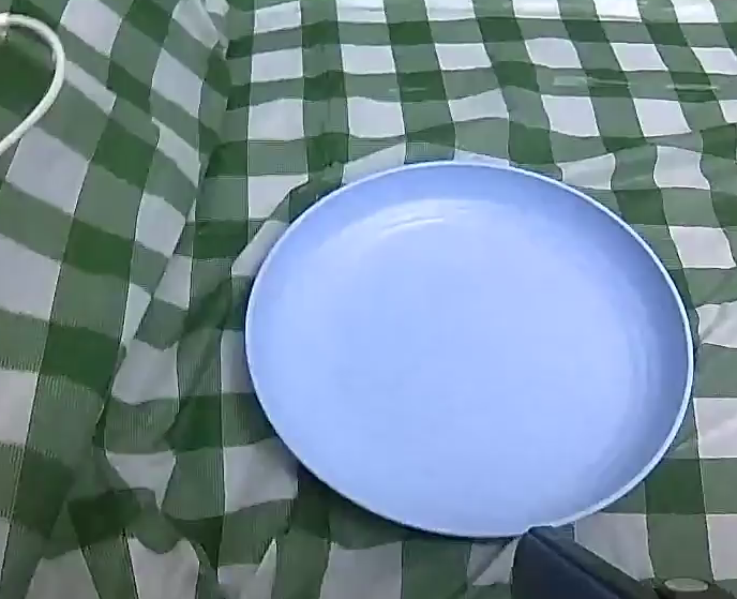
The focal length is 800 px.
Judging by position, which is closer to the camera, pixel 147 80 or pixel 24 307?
pixel 24 307

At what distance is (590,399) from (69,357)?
22.1cm

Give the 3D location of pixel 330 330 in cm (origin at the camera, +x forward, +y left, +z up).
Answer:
(36.4, 1.7, -1.4)

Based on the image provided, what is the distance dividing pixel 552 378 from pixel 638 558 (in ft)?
0.296

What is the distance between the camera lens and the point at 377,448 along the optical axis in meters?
0.331

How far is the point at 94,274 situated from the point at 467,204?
195 mm

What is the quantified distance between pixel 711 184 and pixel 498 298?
165mm

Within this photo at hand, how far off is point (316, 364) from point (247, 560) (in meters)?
0.097

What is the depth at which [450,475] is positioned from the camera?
0.324 m

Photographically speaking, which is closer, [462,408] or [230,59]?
[462,408]

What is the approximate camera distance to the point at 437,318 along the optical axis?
373 mm

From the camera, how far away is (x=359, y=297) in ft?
1.235

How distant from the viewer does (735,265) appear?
0.398 metres

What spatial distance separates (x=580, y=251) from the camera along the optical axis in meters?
0.390

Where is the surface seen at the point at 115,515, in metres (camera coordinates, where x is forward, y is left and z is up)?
(0.270, 0.091, -0.078)

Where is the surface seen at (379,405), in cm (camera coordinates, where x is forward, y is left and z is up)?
(34.4, -0.5, -4.6)

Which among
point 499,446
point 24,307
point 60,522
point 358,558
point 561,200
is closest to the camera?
point 60,522

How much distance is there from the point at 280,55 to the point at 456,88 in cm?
11.8

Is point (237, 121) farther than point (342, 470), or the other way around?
point (237, 121)

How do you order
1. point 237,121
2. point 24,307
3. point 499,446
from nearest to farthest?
point 24,307 < point 499,446 < point 237,121

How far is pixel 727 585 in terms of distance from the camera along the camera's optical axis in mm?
295

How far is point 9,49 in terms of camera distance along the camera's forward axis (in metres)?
0.305

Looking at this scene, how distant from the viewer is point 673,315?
352 mm
